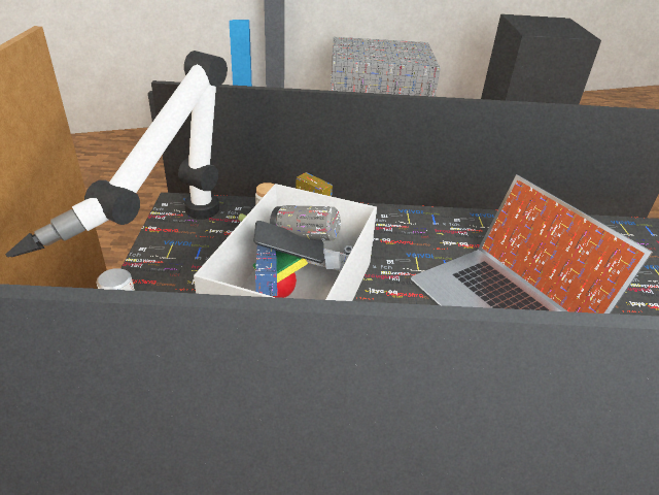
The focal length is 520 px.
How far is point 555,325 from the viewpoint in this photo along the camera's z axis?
1.739 ft

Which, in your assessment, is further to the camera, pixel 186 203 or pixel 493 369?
pixel 186 203

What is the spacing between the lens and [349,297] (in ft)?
3.826

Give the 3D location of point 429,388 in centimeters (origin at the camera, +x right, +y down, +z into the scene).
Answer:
(11.4, 16.0, 59.3)

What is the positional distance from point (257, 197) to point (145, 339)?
33.89 inches

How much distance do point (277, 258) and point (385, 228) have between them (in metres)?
0.420

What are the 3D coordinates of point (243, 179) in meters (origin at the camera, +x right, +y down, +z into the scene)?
(-0.268, -0.210, 1.623)

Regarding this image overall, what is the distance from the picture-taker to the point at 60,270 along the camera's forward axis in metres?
1.429

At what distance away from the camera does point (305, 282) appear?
125.2 centimetres

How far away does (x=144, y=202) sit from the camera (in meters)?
2.683

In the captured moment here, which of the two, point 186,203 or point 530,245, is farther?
point 186,203

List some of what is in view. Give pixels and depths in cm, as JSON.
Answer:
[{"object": "laptop", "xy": [539, 260], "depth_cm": 124.4}, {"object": "box", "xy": [266, 271], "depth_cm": 101.8}, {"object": "jar", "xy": [308, 221], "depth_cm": 113.0}, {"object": "phone", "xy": [287, 242], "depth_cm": 112.0}]

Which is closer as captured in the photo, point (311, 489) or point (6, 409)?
point (6, 409)

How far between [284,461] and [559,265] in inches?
32.29

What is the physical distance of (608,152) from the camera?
1548 millimetres

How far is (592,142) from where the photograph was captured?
5.024 ft

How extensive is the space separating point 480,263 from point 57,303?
1042 millimetres

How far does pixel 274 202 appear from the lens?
4.259 feet
